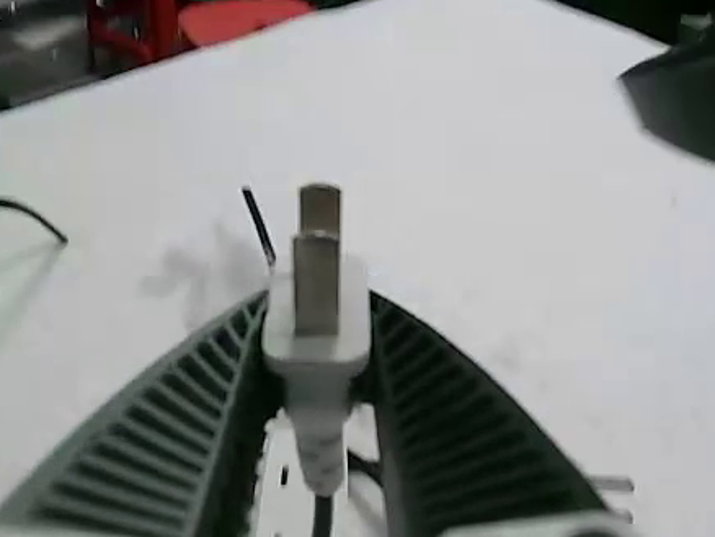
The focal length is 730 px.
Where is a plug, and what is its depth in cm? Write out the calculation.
Pixel: (317, 319)
Endpoints: (263, 340), (369, 340)
Size in the image = 369 - 263 = 106 px
True size ~ 1.5 cm
Distance = focal length * true size / size in the image = 730 * 1.5 / 106 = 10.3 cm
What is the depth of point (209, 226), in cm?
36.0
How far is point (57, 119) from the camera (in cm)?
43.3
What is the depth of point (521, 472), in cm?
8.3
